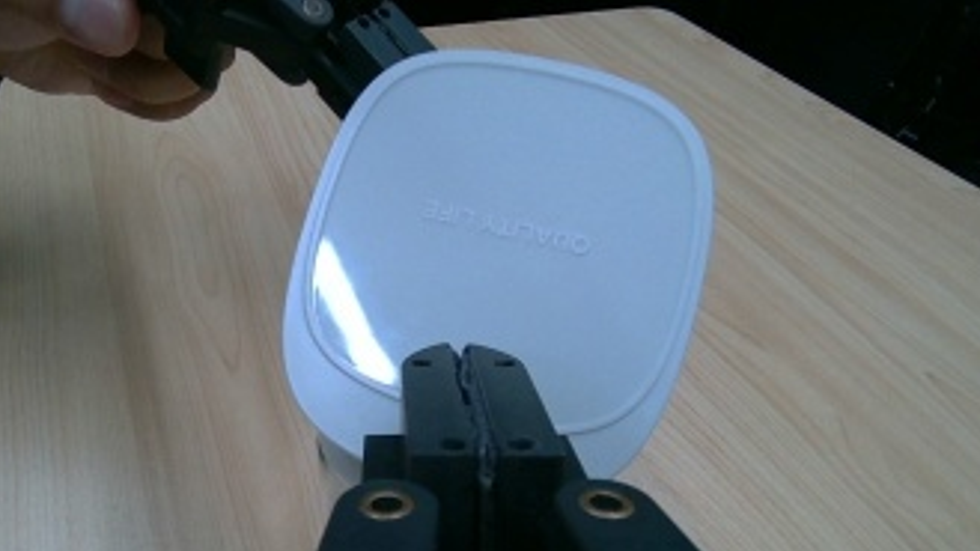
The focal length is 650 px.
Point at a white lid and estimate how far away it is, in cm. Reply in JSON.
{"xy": [507, 227], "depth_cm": 12.6}
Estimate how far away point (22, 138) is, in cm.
37.3
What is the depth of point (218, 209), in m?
0.34
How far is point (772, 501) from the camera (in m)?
0.24
